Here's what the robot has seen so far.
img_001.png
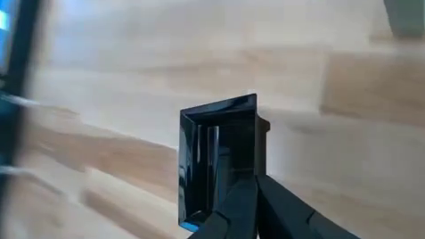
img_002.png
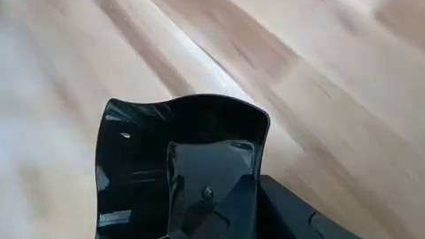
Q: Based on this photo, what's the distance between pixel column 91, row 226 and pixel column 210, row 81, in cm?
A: 17.7
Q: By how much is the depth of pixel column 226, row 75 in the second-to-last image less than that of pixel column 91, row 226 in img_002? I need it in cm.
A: 4.4
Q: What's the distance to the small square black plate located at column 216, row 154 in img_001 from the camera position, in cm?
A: 13.6
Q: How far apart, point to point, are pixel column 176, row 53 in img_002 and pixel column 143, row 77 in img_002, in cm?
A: 4.1
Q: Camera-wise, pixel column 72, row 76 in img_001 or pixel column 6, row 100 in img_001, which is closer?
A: pixel column 72, row 76 in img_001
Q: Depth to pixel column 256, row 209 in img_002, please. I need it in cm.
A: 8.0
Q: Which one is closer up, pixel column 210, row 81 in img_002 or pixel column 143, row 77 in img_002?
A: pixel column 210, row 81 in img_002
